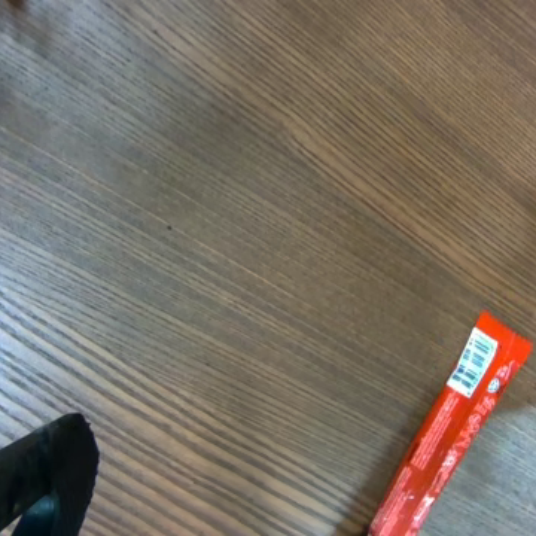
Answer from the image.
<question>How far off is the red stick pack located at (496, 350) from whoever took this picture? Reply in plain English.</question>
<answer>I'd estimate 25.1cm.</answer>
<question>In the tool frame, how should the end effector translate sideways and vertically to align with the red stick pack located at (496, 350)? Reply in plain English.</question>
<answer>The gripper should go 8.2cm to the right and 7.6cm down.</answer>
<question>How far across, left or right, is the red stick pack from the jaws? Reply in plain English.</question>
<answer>My estimate is 8.2cm to the right.</answer>
